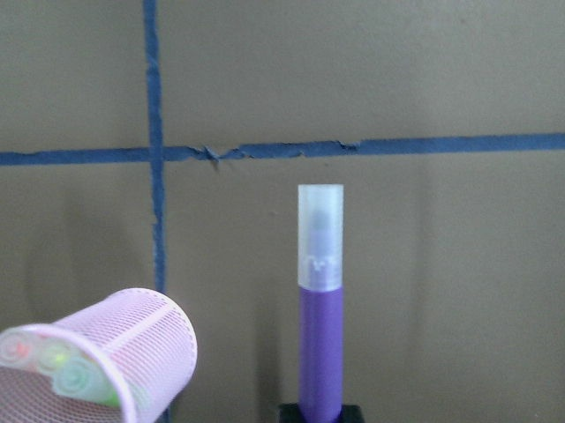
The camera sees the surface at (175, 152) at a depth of 28.1 centimeters.
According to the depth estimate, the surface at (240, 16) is 27.2 centimeters from the camera.
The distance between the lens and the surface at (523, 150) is 25.1 centimeters.
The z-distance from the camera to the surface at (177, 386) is 25.7 centimeters.
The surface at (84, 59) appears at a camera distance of 28.7 centimeters.
